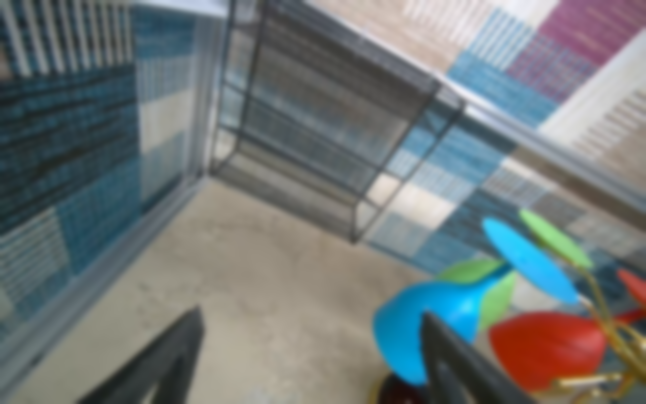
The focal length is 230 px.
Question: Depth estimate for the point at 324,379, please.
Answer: Its depth is about 34.5 cm.

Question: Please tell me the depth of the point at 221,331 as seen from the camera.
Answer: 33.7 cm or so.

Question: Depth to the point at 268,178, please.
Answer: Its depth is about 54.0 cm.

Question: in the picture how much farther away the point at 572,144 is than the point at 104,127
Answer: That's about 14.2 cm.

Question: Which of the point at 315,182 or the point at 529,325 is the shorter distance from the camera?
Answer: The point at 529,325, by the look of it.

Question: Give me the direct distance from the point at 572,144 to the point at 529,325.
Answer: Estimated: 36.9 cm.

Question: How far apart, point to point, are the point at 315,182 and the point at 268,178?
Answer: My estimate is 11.0 cm.

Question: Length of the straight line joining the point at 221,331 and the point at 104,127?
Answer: Roughly 31.3 cm.

